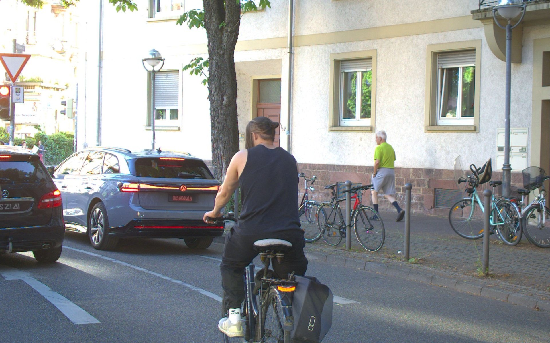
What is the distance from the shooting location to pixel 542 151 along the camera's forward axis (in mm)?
18035

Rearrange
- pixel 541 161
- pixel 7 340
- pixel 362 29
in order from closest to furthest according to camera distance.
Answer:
pixel 7 340, pixel 541 161, pixel 362 29

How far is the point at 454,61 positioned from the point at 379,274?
27.7 feet

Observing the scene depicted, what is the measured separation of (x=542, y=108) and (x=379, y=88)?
4.49 meters

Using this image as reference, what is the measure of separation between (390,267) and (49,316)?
17.2 ft

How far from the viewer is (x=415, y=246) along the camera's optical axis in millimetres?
15045

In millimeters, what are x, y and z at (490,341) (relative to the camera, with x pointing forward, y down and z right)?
(8174, 1439, 1808)

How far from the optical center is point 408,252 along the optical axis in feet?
47.1

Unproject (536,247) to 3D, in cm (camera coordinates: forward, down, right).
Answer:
(1461, 119, 391)

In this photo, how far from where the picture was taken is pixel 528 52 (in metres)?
18.3

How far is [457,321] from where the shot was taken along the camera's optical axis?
9.18 m

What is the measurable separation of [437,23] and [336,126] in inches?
147

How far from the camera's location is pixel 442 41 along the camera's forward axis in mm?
20261

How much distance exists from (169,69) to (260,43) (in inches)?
137

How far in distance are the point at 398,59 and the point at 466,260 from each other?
8705 millimetres

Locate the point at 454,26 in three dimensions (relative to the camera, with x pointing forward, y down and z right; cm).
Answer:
(1998, -287, 370)

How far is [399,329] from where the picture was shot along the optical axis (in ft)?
28.1

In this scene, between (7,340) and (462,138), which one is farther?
(462,138)

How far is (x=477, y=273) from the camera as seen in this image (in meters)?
12.1

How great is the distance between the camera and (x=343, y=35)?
74.5 ft

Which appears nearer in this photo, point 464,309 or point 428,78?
point 464,309

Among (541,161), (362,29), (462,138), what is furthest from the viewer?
(362,29)

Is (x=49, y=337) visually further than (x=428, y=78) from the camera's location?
No
